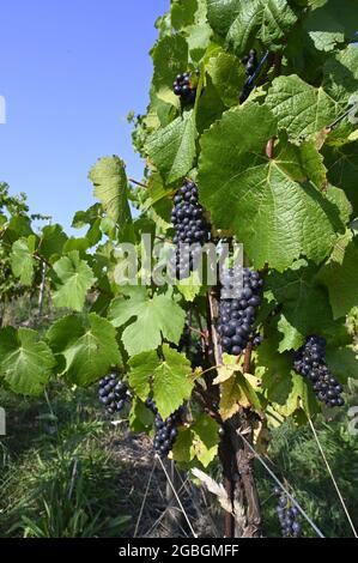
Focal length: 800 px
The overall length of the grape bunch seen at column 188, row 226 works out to 12.5 cm.
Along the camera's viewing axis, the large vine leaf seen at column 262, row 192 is 90.7 cm out.
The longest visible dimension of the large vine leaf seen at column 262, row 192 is 19.0 cm.
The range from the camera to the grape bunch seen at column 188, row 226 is 104.3 cm.
